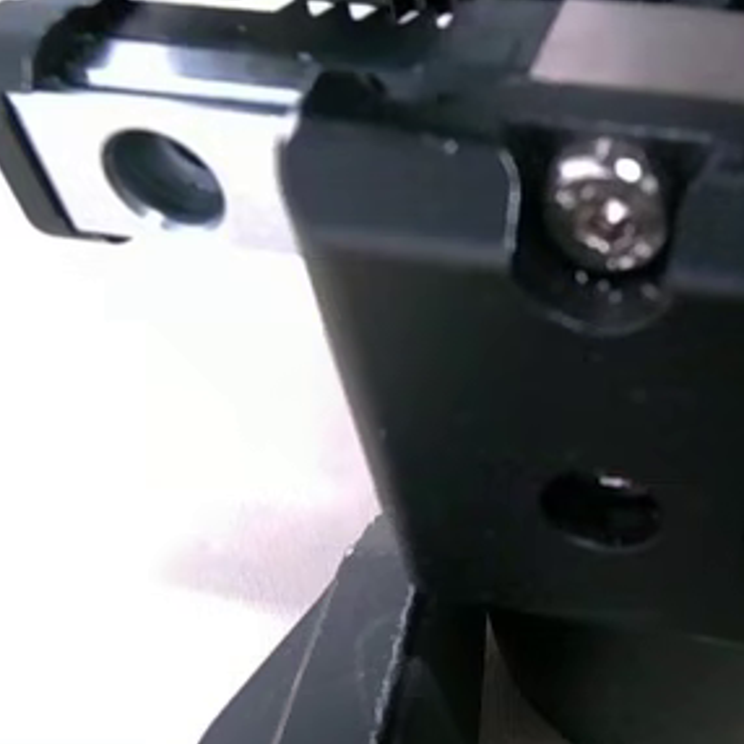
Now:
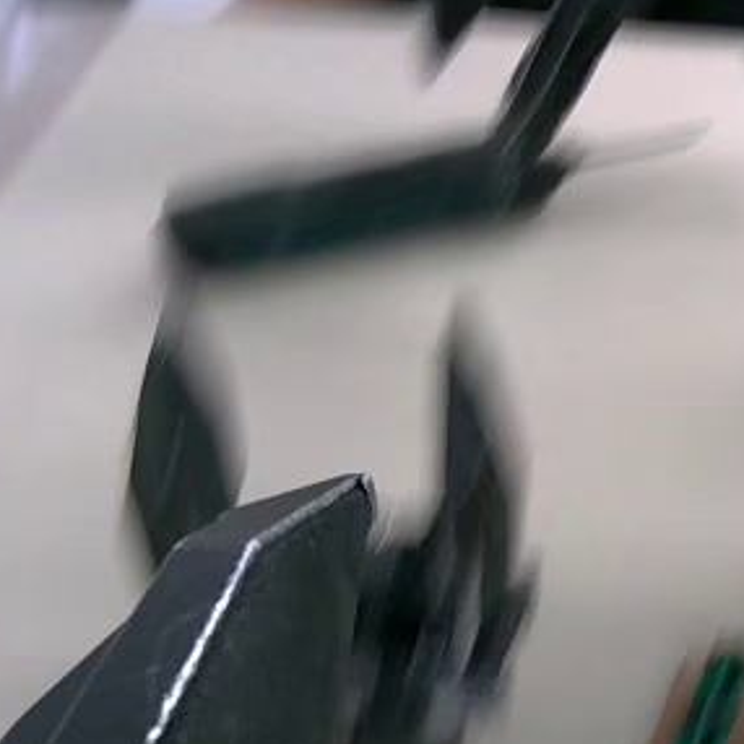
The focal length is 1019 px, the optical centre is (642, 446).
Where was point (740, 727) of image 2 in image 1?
out of view
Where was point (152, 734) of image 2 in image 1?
on the gripper
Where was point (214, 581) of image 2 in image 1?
on the gripper
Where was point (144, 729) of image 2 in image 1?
on the gripper
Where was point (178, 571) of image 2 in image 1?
on the gripper
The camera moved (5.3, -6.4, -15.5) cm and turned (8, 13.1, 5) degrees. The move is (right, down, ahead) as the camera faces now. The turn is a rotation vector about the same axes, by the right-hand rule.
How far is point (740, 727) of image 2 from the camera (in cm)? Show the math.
Same point in image 1: out of view, so can't triangulate
Depth by eye ≈ 28.1 cm
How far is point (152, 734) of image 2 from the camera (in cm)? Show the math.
Same point in image 1: it moves with the camera, so can't triangulate
Depth by eye ≈ 5.9 cm
